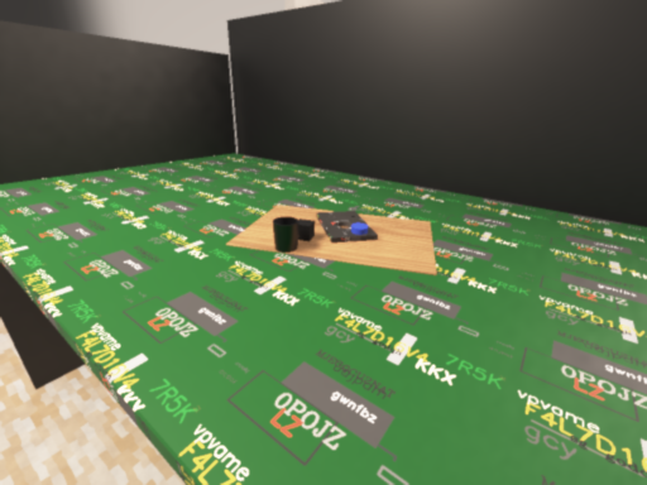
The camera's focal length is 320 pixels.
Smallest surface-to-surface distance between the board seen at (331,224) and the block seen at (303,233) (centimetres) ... 2.5 centimeters
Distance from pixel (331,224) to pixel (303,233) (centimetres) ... 8.6 centimeters
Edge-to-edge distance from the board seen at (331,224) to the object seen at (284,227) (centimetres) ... 6.6 centimeters
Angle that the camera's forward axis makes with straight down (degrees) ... 66°
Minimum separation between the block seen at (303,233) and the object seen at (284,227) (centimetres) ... 1.7 centimeters
